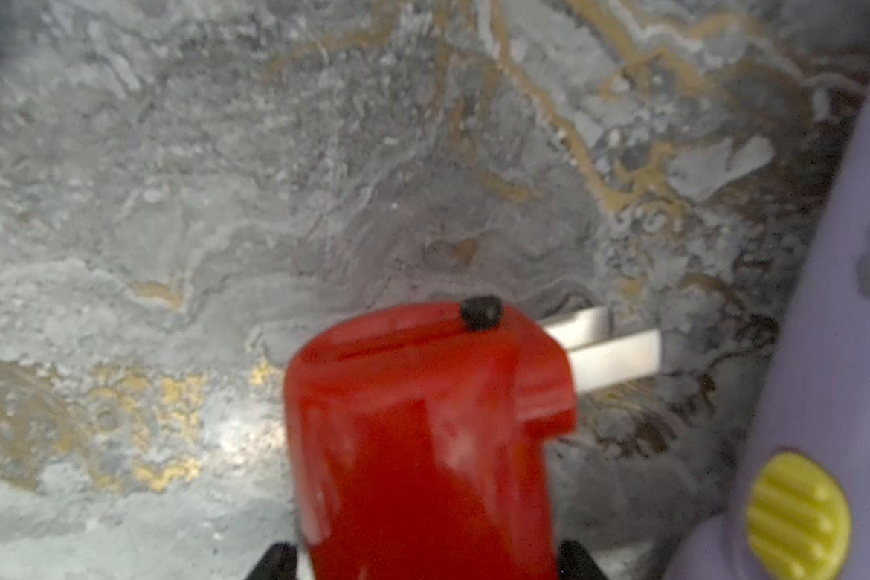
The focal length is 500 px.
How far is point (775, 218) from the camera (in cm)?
8.5
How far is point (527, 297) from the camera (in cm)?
8.8
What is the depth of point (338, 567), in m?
0.073
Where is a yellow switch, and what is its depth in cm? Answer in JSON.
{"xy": [799, 515], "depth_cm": 6.7}
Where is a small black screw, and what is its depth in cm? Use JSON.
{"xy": [482, 311], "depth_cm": 7.6}
